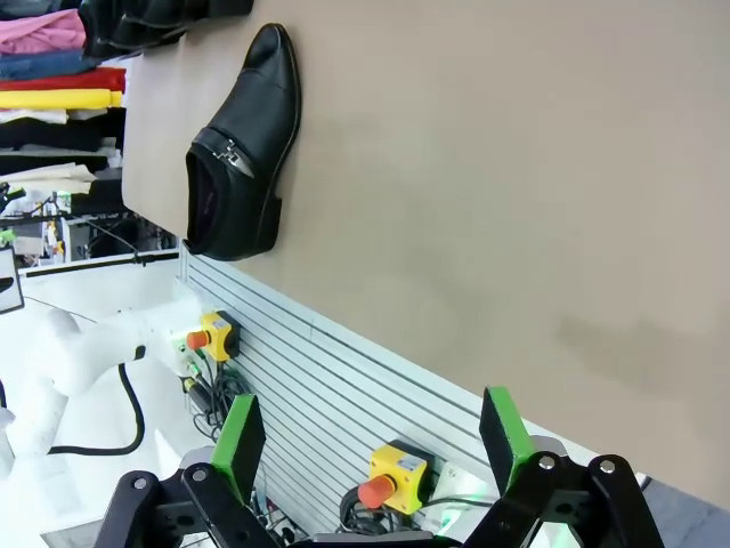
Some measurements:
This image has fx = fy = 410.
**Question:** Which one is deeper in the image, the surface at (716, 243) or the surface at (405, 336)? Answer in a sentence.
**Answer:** Depth comparison of the surface at (405, 336) and the surface at (716, 243): the farther is the surface at (405, 336).

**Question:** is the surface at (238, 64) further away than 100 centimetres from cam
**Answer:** nope

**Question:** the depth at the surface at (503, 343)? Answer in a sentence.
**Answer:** The z-distance from the camera to the surface at (503, 343) is 30.9 centimetres.

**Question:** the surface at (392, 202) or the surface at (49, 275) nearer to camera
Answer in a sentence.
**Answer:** Checking the surface at (392, 202) against the surface at (49, 275), the one with less depth is the surface at (392, 202).

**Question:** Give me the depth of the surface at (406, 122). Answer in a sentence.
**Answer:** The camera sees the surface at (406, 122) at a depth of 33.7 centimetres.

